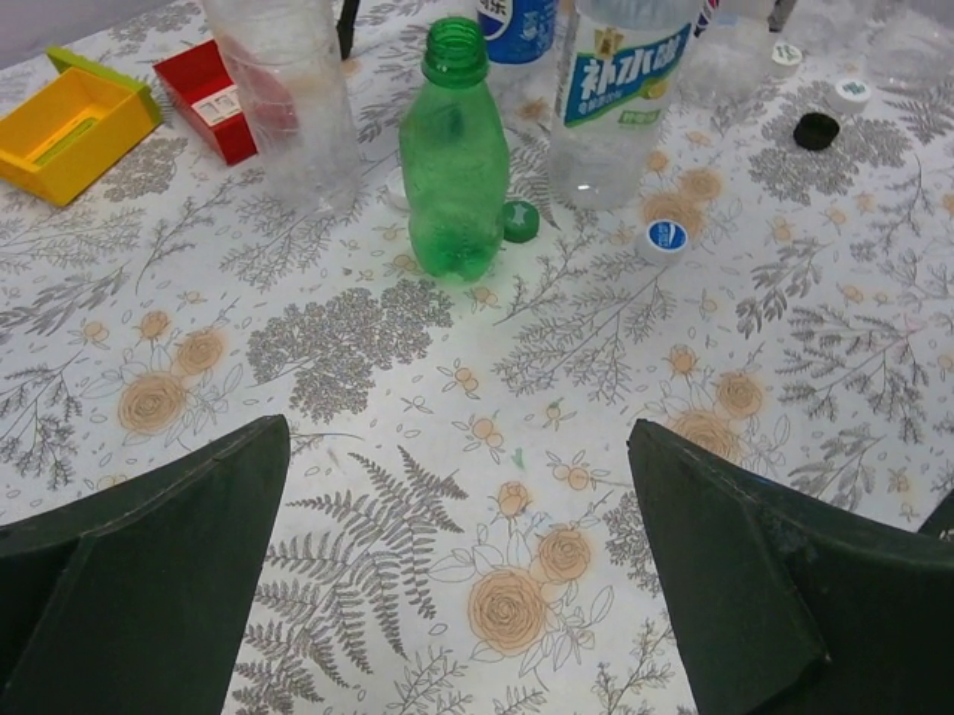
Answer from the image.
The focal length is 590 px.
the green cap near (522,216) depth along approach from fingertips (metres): 0.252
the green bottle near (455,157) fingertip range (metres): 0.188
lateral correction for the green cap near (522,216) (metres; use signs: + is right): 0.039
